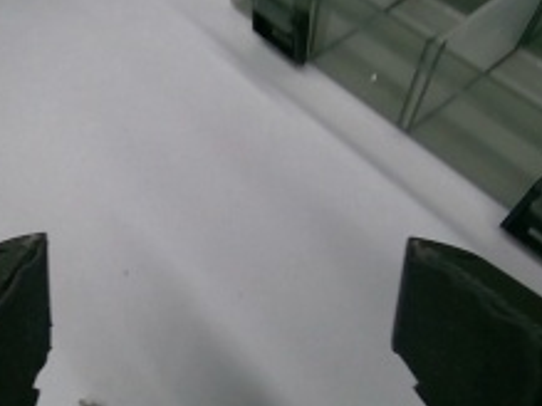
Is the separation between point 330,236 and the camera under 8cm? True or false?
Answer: false
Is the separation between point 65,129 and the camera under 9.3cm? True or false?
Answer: false
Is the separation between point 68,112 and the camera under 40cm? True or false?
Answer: true
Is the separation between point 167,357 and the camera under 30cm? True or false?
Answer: true
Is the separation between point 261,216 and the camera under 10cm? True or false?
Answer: false
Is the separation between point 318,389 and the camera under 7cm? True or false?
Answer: false
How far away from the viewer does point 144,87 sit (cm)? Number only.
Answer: 21.1
